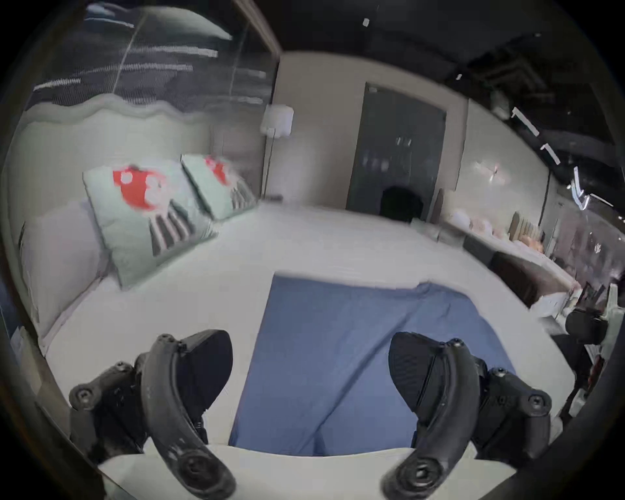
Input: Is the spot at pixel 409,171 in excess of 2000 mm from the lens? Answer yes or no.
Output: Yes.
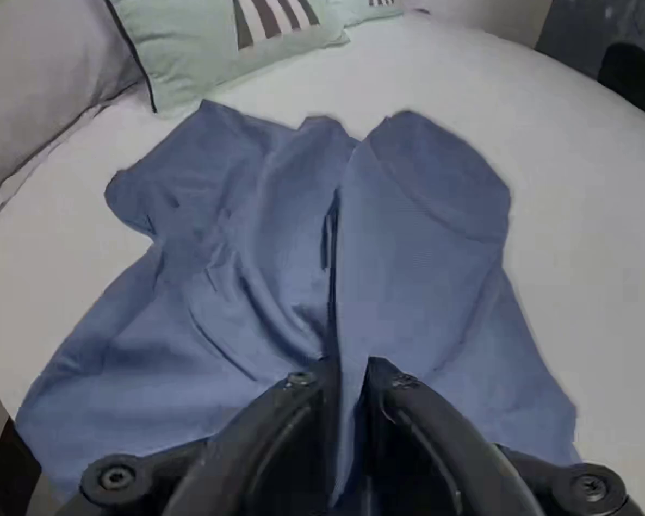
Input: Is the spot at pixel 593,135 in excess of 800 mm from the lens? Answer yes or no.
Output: No.
